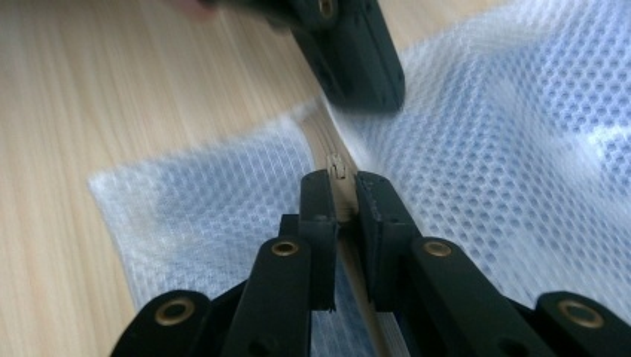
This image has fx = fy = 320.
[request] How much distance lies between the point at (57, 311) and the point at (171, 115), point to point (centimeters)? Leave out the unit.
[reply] 8.9
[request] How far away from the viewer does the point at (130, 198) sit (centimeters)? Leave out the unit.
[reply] 12.9
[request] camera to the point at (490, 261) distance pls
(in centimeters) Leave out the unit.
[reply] 10.7
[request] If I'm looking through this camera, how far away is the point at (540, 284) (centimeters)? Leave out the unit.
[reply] 10.4
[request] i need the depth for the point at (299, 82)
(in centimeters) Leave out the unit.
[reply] 13.5
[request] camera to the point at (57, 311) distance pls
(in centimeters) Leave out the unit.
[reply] 12.6
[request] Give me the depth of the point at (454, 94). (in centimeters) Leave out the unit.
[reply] 12.2
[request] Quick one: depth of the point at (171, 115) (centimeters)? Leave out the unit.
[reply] 13.7
